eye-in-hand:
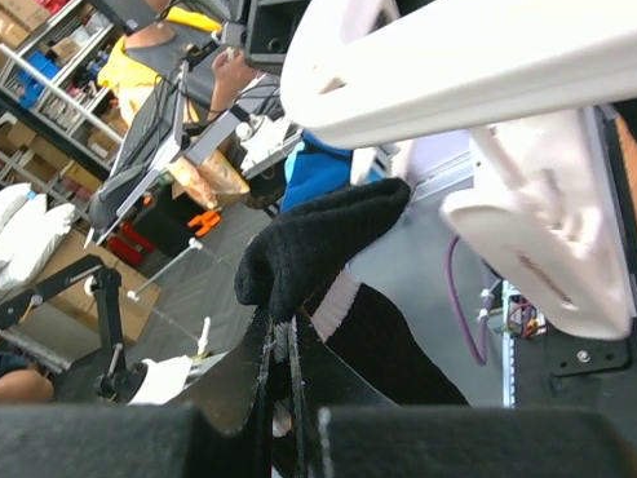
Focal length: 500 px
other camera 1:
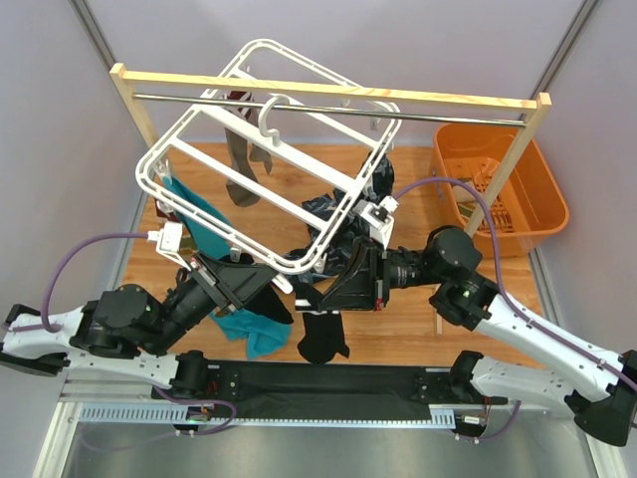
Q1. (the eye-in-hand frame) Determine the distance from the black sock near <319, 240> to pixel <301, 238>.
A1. 0.005 meters

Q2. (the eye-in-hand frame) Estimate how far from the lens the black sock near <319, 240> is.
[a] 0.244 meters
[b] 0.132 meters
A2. [b]

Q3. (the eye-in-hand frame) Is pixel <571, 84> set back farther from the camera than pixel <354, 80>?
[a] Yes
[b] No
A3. [b]

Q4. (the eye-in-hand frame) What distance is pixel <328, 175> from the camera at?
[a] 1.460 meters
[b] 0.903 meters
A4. [b]

